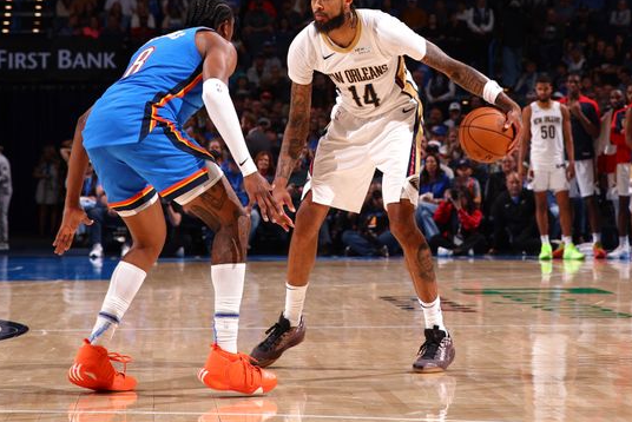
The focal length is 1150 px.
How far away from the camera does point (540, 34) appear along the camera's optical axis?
19.2 meters

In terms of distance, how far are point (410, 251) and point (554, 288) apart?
4.41 metres

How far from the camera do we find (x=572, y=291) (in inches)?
382

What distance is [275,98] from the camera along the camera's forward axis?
58.1ft

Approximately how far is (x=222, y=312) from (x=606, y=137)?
32.6ft

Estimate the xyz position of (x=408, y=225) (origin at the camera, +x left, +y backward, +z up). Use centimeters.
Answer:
(-47, -591, -7)

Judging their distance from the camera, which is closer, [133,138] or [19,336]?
[133,138]

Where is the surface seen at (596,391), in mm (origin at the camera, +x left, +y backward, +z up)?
(-1207, -5076, -780)

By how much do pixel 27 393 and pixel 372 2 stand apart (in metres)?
15.1

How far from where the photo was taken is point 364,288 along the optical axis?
396 inches

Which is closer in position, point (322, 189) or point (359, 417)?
point (359, 417)

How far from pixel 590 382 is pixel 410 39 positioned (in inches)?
72.1

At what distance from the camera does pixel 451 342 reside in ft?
19.1

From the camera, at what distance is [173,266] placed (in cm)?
1273

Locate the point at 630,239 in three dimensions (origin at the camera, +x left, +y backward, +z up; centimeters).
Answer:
(-417, -1558, -38)

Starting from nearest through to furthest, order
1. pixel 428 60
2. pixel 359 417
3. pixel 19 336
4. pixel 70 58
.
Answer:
pixel 359 417 → pixel 428 60 → pixel 19 336 → pixel 70 58

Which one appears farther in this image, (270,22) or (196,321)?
(270,22)

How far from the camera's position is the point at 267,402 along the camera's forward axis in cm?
487

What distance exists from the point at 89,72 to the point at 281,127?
335 cm

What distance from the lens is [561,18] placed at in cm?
1956

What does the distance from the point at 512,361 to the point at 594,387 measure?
0.79 metres

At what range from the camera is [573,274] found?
11528 mm

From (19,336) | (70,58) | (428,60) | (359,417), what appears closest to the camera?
(359,417)
